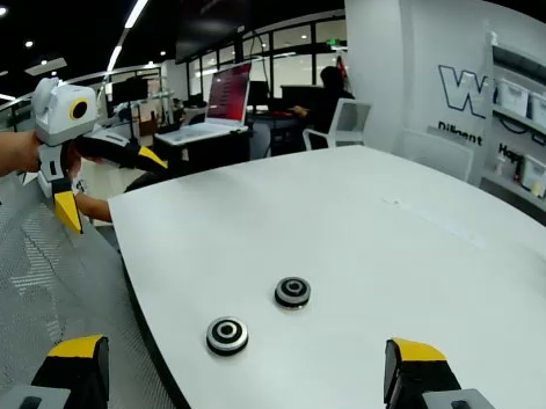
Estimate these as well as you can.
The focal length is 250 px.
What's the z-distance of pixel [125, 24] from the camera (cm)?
Approximately 234.0 cm.
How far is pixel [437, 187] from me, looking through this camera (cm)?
Depth: 62.0 cm.
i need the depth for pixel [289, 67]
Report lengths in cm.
I'd say 337.2 cm.
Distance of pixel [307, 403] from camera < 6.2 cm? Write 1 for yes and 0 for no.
0
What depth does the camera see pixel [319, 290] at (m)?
Estimated at 0.278 m.
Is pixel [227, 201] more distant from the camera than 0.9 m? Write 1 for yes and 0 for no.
0
